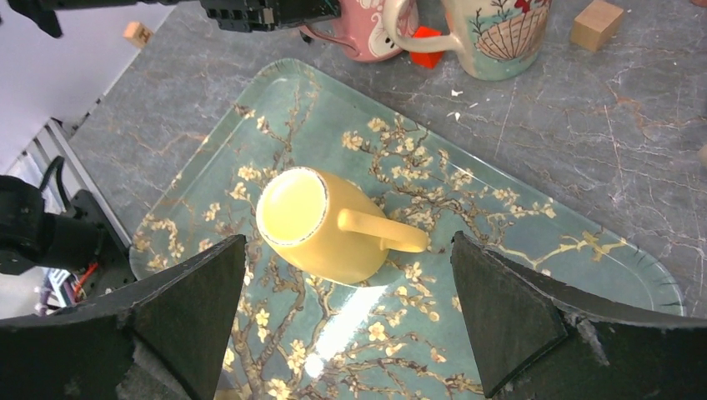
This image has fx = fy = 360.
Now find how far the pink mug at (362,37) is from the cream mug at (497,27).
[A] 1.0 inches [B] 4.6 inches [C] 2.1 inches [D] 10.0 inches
[B] 4.6 inches

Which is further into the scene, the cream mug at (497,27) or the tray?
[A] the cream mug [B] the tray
[B] the tray

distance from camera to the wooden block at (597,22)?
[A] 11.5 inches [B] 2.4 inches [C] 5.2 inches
[A] 11.5 inches

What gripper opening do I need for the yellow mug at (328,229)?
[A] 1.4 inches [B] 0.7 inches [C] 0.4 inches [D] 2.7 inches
[D] 2.7 inches

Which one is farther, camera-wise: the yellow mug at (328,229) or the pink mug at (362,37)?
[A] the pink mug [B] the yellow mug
[A] the pink mug

